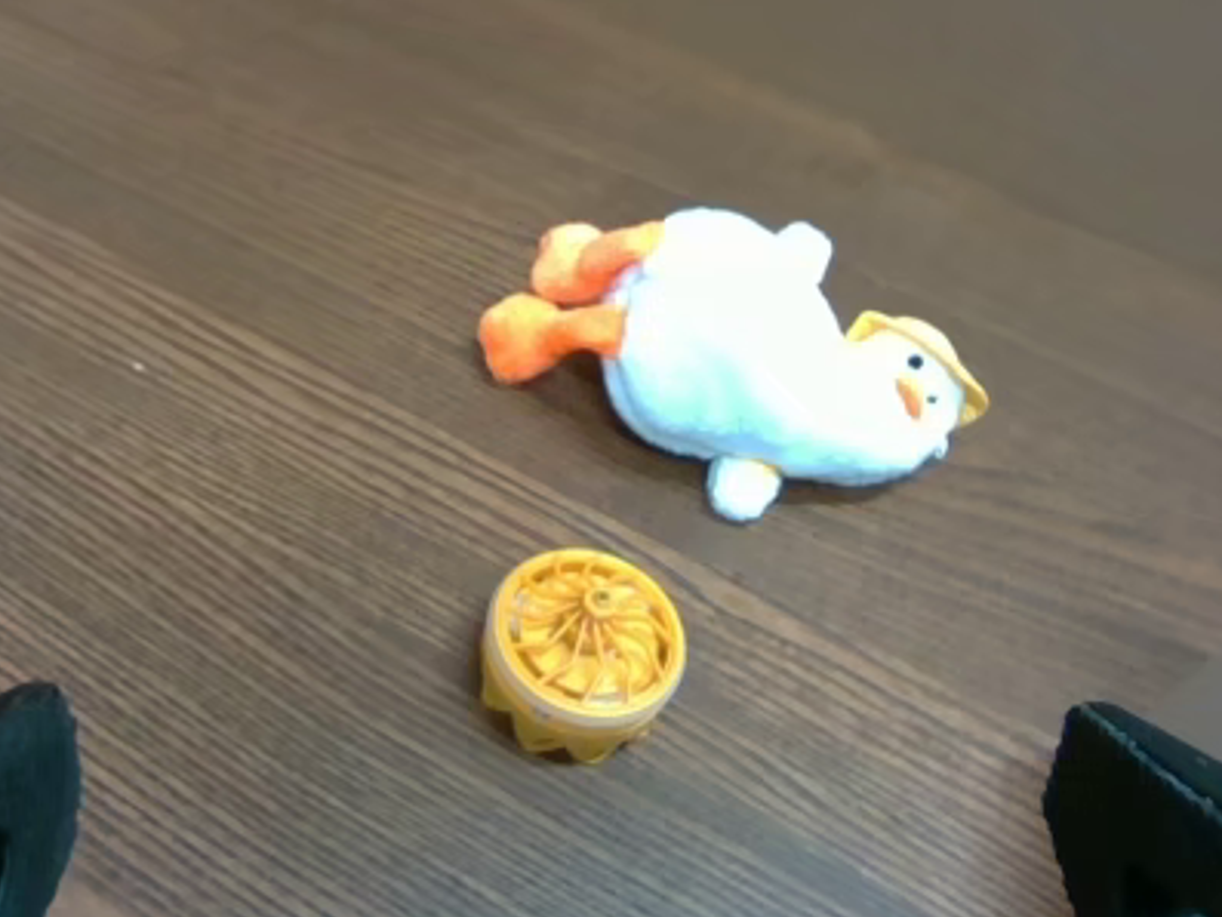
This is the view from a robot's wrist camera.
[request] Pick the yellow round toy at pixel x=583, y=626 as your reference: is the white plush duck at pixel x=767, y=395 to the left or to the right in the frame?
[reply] right
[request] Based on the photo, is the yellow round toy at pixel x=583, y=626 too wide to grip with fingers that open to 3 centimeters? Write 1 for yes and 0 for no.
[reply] 1
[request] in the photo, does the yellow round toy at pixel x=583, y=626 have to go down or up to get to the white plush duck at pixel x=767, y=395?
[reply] up
